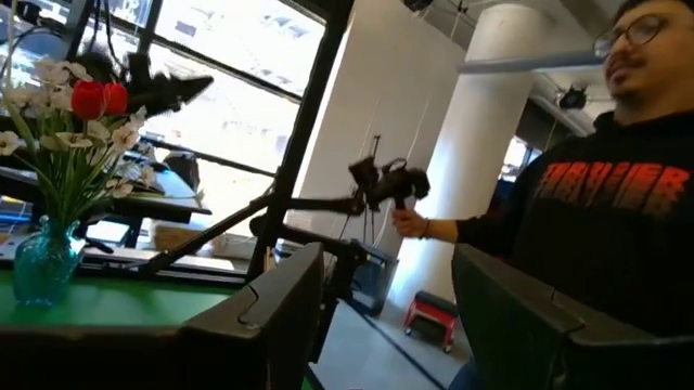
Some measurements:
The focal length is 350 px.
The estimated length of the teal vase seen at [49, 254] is 12.7 centimetres.
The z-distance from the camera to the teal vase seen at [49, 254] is 50.5 centimetres.
